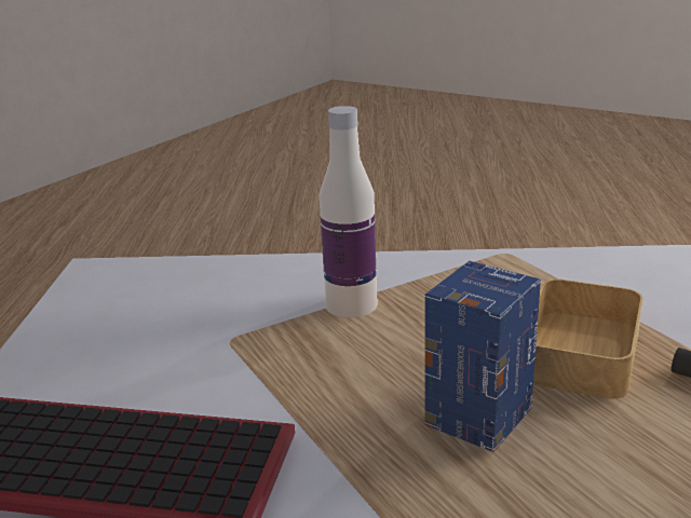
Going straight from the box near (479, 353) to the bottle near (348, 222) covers 25.5 cm.
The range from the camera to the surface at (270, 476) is 64.7 cm.
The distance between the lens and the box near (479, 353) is 64.9 cm.
